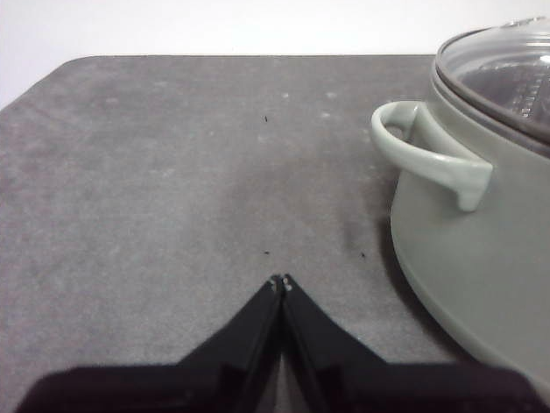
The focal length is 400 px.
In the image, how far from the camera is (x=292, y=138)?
45.5cm

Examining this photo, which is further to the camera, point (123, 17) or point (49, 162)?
point (123, 17)

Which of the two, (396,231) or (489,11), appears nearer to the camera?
(396,231)

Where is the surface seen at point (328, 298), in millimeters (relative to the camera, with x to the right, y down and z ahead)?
(36, 61, 264)

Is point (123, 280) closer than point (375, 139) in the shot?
No

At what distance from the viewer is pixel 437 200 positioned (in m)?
0.201

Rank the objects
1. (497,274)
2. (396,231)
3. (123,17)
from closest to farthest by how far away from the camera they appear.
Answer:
(497,274), (396,231), (123,17)

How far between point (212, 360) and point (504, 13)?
0.847 metres

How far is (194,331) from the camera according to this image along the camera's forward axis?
24.4 centimetres

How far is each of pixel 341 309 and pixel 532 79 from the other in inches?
8.46

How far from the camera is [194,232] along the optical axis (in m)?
0.320

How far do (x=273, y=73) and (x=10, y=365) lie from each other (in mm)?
532

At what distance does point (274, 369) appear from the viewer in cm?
11.3

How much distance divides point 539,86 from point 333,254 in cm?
19.3

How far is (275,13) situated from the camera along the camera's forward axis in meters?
0.694

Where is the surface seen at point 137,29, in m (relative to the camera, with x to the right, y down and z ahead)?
(-0.239, -0.310, 0.704)

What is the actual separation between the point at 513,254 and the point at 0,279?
314 mm

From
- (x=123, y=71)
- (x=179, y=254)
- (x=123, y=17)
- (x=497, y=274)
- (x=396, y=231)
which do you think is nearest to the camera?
(x=497, y=274)

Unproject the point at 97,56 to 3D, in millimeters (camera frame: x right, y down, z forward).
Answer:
(-317, -268, 721)

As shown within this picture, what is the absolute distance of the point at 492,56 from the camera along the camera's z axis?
273 mm

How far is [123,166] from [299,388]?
14.22 inches

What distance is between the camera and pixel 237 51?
2.386 ft

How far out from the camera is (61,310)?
25.8 cm
